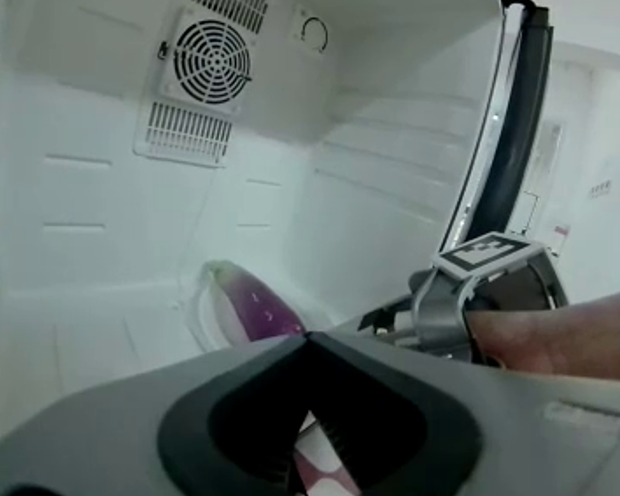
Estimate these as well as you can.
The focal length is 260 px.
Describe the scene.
The view looks into a white, nearly empty fridge-like compartment with a round vent on its back wall. A purple object with a pale green end, resembling an eggplant, lies on something white at the bottom. Dark gripper parts fill the foreground, and a hand is at the right beside a device with a square black-and-white marker.
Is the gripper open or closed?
It looks closed or nearly closed, with the tips meeting
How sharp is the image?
Somewhat soft and grainy
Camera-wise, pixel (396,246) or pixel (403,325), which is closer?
pixel (403,325)
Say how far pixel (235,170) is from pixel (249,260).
about 134 mm
